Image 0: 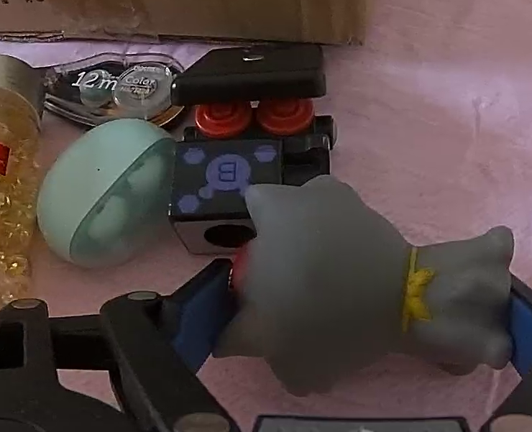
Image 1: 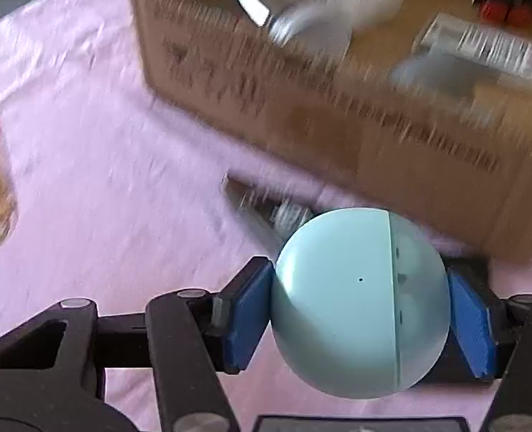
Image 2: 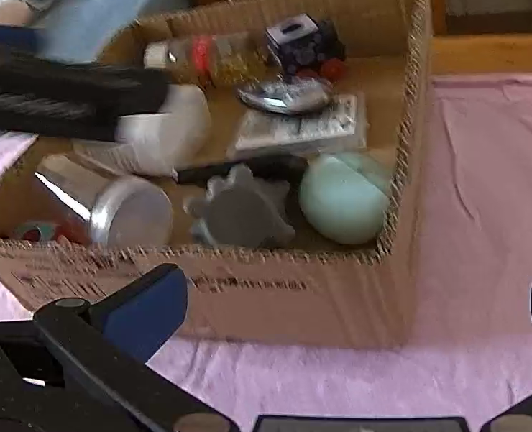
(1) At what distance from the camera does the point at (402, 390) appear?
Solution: 23.5 centimetres, roughly.
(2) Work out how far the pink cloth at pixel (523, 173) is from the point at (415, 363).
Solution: Estimated: 13.7 centimetres.
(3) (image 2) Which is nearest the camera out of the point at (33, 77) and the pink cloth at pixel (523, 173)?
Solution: Going with the point at (33, 77).
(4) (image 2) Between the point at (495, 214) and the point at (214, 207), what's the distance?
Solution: It's about 15.5 centimetres.
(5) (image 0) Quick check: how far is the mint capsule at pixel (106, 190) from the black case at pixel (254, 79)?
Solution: Close to 6.0 centimetres.
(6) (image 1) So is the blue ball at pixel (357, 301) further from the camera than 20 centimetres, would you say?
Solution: No
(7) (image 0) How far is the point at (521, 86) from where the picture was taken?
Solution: About 20.1 centimetres.
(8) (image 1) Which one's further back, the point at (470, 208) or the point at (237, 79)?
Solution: The point at (237, 79).
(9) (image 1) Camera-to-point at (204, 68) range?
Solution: Around 27.4 centimetres.
